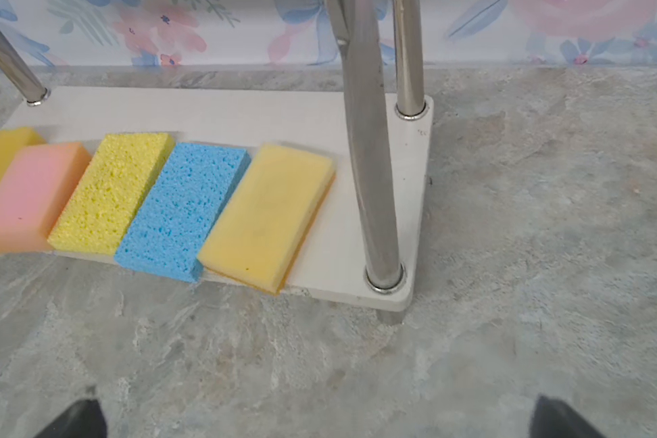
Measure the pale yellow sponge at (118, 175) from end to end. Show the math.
Actual size ≈ 12.2 cm
Edges: (77, 252), (142, 133)
Size in pixels = √((142 - 77)² + (252 - 133)²) = 136 px
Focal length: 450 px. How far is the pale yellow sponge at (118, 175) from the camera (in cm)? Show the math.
Depth = focal length × actual size / size in pixels = 450 × 12.2 / 136 = 40.4 cm
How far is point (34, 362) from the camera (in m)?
0.428
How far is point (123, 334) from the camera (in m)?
0.426
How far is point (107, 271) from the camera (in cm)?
47.3
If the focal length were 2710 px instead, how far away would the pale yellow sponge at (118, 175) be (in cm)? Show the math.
Depth = focal length × actual size / size in pixels = 2710 × 12.2 / 136 = 243.1 cm
